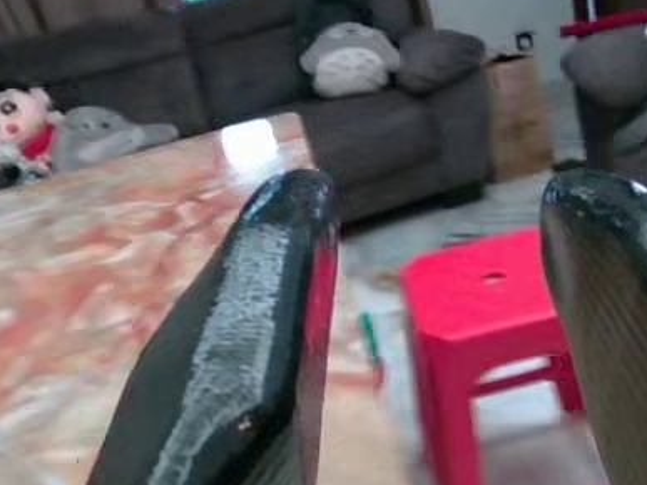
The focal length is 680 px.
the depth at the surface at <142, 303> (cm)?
The camera is 52.4 cm from the surface at <142, 303>.
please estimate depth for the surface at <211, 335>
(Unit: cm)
Close to 6.3 cm.
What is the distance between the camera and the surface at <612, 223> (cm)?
Somewhere near 7.3 cm.
